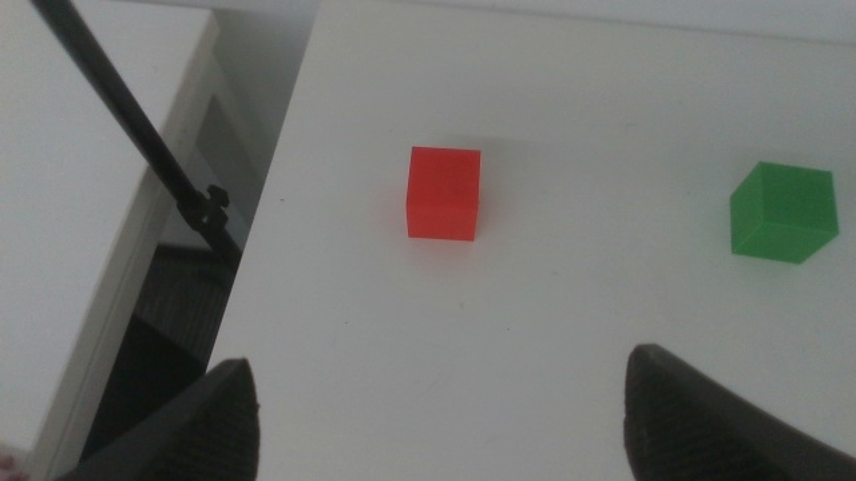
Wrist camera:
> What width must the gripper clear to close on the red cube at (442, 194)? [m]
0.050
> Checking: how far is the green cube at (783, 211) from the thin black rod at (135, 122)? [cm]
43.9
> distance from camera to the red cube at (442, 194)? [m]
0.414
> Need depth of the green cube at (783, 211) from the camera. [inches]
16.1
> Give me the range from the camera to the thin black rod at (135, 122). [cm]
40.8
